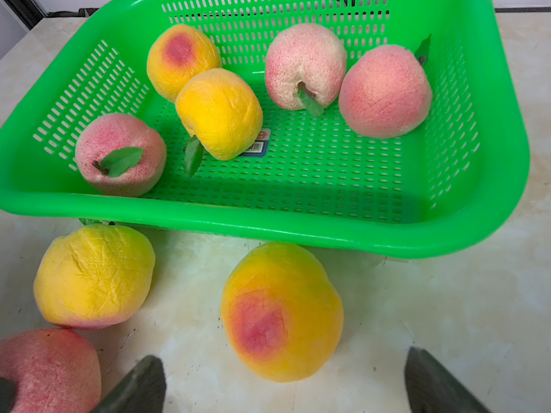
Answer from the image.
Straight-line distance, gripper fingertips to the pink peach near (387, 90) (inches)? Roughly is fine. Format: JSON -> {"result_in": 8}
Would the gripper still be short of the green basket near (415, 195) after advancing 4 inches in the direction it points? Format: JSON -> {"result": true}
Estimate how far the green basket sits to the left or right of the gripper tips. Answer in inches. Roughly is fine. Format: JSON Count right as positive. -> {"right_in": 4}
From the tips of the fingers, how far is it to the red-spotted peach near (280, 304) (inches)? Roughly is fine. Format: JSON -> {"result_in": 3}
